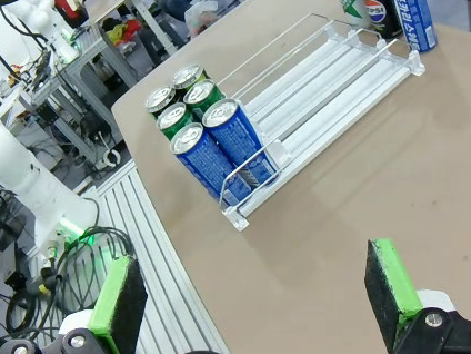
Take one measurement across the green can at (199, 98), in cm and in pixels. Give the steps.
Physical size ≈ 4.6 cm
Edge pixels: (190, 108), (214, 86)
Apparent size = √((214 − 190)² + (108 − 86)²) = 33 px
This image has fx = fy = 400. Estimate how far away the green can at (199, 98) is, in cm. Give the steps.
Depth = focal length × physical size / apparent size = 400 × 4.6 / 33 = 55.8 cm
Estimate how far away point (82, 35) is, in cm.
266.5
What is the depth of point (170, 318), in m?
0.690
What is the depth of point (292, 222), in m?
0.525
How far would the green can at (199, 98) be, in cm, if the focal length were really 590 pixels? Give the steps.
Depth = focal length × physical size / apparent size = 590 × 4.6 / 33 = 82.2 cm
